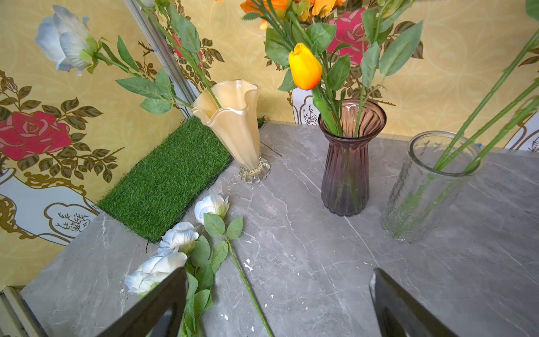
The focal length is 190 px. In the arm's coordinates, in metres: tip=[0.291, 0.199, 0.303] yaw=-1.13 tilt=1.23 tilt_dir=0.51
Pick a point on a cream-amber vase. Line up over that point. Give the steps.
Cream-amber vase: pixel (233, 122)
Where the gripper would land: (311, 335)
Gap right in the image ≈ -0.103 m
Gap up in the image ≈ 0.283 m
Image right, in the arm's axes = (cos(yaw), sin(yaw)) = (cos(-1.13), sin(-1.13)) = (0.427, -0.904)
Image up, in the arm's axes = (-sin(yaw), cos(yaw)) = (0.904, 0.427)
Move = gap right × image right + gap up × image up = -0.103 × (0.427, -0.904) + 0.283 × (0.904, 0.427) = (0.212, 0.214) m
Target = tip + move = (0.291, 0.199) + (0.212, 0.214) = (0.503, 0.413) m
Length of the move = √(0.212² + 0.214²) = 0.301 m
Lined up before moving (within 0.02 m)? 0.301 ≥ 0.02, so no
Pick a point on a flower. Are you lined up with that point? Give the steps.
Flower: pixel (306, 67)
Where the gripper would land: (311, 335)
Gap right in the image ≈ 0.035 m (as if seen from straight overhead; perspective puts the point's pixel left of the landing spot)
Gap up in the image ≈ 0.184 m
Image right, in the arm's axes = (cos(yaw), sin(yaw)) = (cos(-1.13), sin(-1.13)) = (0.427, -0.904)
Image up, in the arm's axes = (-sin(yaw), cos(yaw)) = (0.904, 0.427)
Move = gap right × image right + gap up × image up = 0.035 × (0.427, -0.904) + 0.184 × (0.904, 0.427) = (0.181, 0.047) m
Target = tip + move = (0.291, 0.199) + (0.181, 0.047) = (0.472, 0.246) m
Length of the move = √(0.181² + 0.047²) = 0.187 m
Lined up (within 0.02 m)? 0.187 ≥ 0.02, so no
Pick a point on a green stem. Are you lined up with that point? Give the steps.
Green stem: pixel (242, 275)
Where the gripper would land: (311, 335)
Gap right in the image ≈ -0.123 m
Gap up in the image ≈ 0.086 m
Image right, in the arm's axes = (cos(yaw), sin(yaw)) = (cos(-1.13), sin(-1.13)) = (0.427, -0.904)
Image up, in the arm's axes = (-sin(yaw), cos(yaw)) = (0.904, 0.427)
Move = gap right × image right + gap up × image up = -0.123 × (0.427, -0.904) + 0.086 × (0.904, 0.427) = (0.025, 0.148) m
Target = tip + move = (0.291, 0.199) + (0.025, 0.148) = (0.316, 0.347) m
Length of the move = √(0.025² + 0.148²) = 0.150 m
Lined up (within 0.02 m)? 0.150 ≥ 0.02, so no
